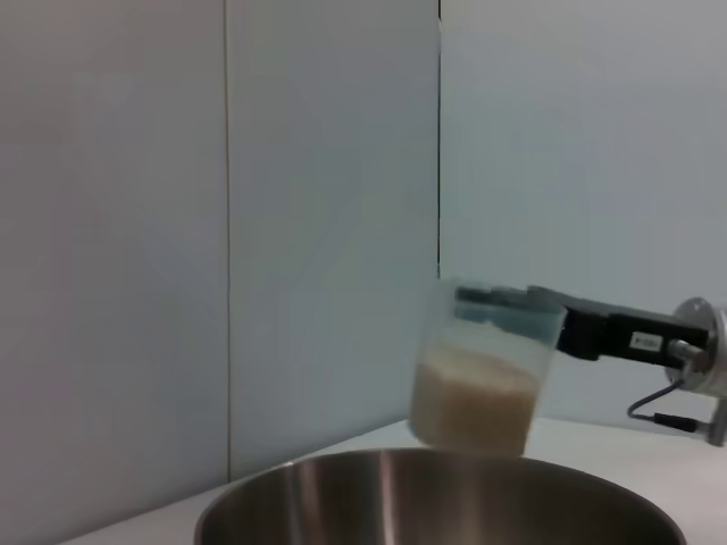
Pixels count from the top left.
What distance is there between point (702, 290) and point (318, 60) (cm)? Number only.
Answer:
50.0
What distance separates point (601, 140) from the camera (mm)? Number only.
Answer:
845
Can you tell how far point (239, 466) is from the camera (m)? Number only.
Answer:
0.666
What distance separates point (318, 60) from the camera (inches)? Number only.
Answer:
29.4
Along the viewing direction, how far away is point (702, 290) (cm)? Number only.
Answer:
79.0
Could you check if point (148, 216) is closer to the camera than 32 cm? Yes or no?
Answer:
no
